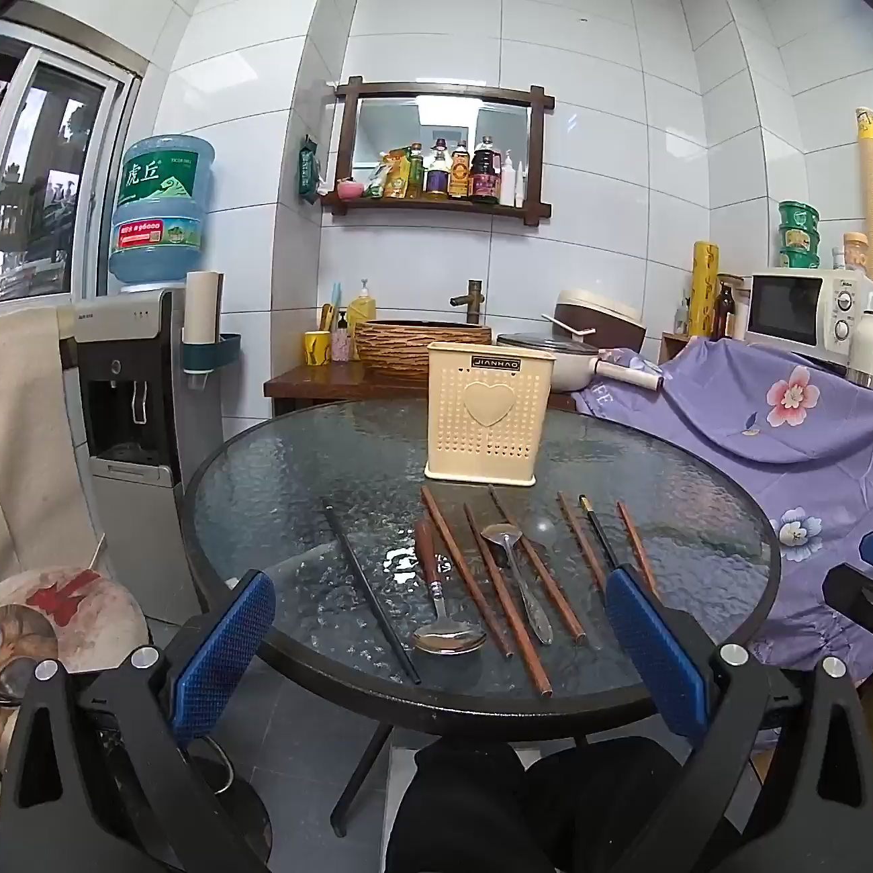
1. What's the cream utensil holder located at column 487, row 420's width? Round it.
Approximately 13 cm.
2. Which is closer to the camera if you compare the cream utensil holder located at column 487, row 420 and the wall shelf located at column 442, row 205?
The cream utensil holder is closer.
